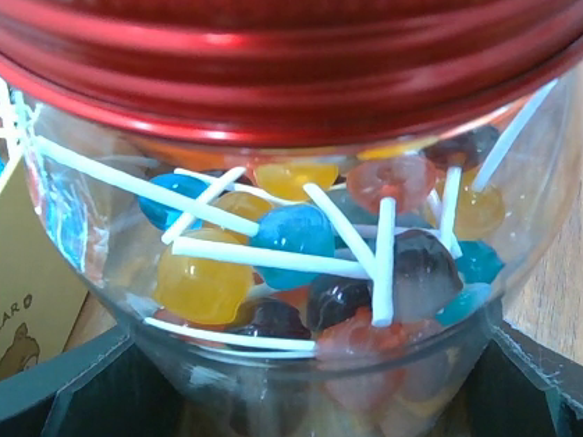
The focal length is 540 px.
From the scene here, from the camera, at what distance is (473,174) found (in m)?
0.07

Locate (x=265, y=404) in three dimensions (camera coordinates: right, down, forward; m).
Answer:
(-0.004, 0.031, 0.091)

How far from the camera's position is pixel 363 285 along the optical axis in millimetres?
69

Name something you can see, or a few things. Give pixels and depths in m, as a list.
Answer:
- jar (305,301): 0.070 m

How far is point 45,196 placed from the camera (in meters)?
0.07

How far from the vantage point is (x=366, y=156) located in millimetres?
60

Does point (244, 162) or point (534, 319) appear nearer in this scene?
point (244, 162)

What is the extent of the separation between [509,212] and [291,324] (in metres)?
0.03

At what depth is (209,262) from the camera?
70mm

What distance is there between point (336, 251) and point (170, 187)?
2.1cm

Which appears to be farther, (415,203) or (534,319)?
(534,319)

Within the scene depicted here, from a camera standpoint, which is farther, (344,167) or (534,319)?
(534,319)

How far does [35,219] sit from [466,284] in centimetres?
10.5

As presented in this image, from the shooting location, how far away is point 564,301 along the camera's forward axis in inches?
5.92

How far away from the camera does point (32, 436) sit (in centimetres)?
7.6

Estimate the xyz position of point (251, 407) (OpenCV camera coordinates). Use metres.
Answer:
(-0.007, 0.032, 0.094)

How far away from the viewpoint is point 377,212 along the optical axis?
6.6cm
